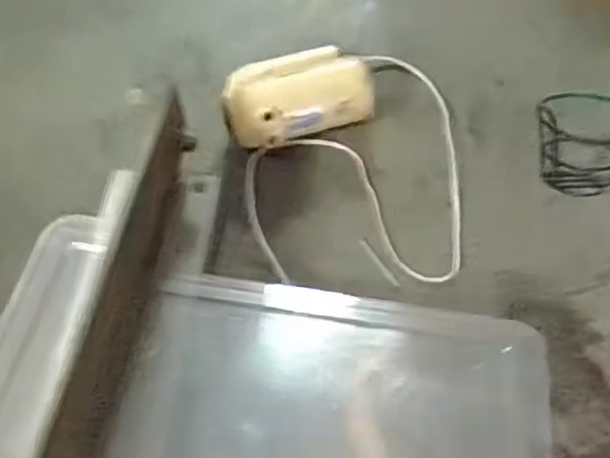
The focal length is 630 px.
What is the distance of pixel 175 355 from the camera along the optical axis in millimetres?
580

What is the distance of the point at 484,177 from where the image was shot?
70.3 cm

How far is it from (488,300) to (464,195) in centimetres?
12.9

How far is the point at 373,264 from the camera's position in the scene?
0.63 metres

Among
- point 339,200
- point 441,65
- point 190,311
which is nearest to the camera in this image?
point 190,311

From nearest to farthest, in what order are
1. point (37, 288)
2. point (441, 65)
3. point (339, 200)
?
point (37, 288)
point (339, 200)
point (441, 65)

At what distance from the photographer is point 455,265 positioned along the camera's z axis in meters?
0.66

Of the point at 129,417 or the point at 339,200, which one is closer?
the point at 129,417

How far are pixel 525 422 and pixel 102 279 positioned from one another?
1.122 ft

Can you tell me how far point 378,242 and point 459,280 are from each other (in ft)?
0.30

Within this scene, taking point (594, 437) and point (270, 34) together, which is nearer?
point (594, 437)

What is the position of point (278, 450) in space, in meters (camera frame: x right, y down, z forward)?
(-0.024, 0.197, 0.559)

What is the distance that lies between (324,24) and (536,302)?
45.2cm

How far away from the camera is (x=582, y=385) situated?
58.1cm

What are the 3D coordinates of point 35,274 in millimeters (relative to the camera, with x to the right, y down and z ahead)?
(-230, 39, 540)

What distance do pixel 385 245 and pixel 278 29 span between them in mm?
347

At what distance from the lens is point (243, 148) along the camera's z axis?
2.356ft

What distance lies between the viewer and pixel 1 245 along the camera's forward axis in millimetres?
724

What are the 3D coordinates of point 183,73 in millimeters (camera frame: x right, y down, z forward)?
(-155, -198, 801)

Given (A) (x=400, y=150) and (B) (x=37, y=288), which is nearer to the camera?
(B) (x=37, y=288)

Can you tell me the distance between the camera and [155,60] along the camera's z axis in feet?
2.62

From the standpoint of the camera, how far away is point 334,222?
65.2 centimetres

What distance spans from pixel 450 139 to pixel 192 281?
330 mm
